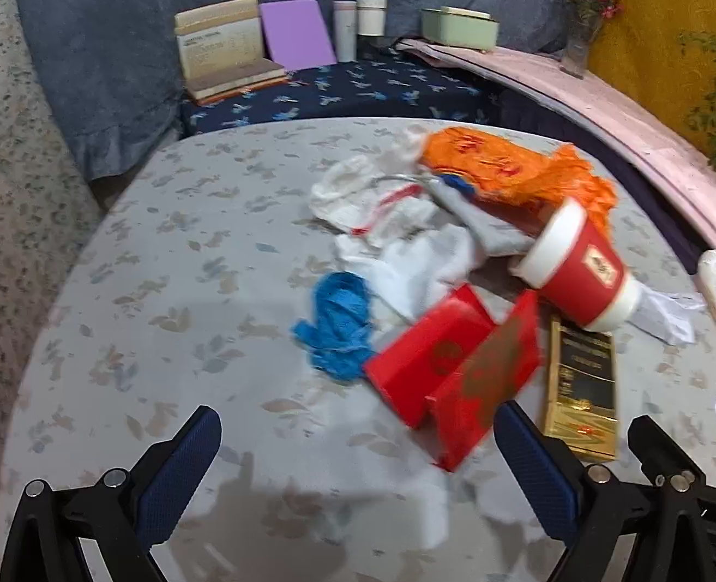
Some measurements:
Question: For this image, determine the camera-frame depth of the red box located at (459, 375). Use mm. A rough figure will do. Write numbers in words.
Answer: One hundred thirty-five millimetres

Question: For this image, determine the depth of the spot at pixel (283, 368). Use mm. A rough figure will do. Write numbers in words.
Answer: One hundred ninety millimetres

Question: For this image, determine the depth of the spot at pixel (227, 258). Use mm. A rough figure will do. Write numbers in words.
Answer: Two hundred forty-seven millimetres

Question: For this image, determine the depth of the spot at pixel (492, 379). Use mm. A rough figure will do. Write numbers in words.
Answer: One hundred fifty-one millimetres

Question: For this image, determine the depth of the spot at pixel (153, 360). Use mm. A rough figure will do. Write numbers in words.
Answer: One hundred eighty-nine millimetres

